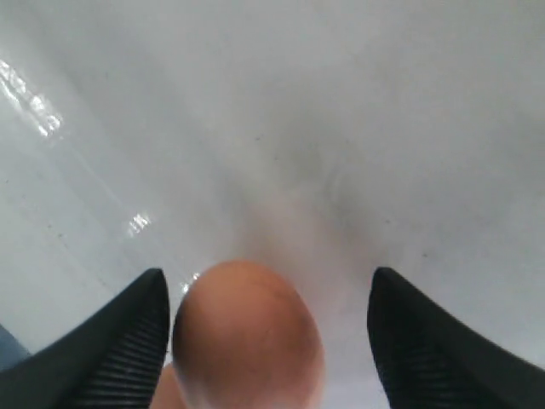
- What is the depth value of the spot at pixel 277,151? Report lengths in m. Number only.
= 0.120
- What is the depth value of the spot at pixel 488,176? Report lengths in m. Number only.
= 0.104
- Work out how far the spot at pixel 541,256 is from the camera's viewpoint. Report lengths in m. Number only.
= 0.108
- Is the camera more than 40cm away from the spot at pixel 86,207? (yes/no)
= no
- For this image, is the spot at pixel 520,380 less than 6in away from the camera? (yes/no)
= yes
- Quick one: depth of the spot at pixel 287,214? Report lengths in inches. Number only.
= 5.1
